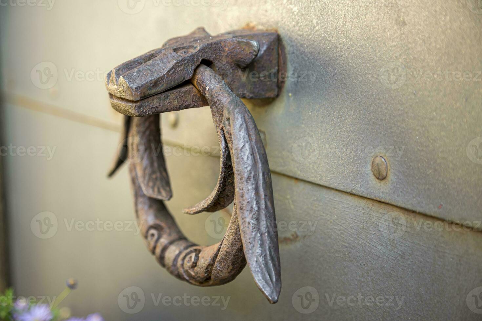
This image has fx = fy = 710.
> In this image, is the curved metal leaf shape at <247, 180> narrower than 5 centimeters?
Yes.
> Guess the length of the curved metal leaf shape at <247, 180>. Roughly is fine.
Around 16 centimeters.
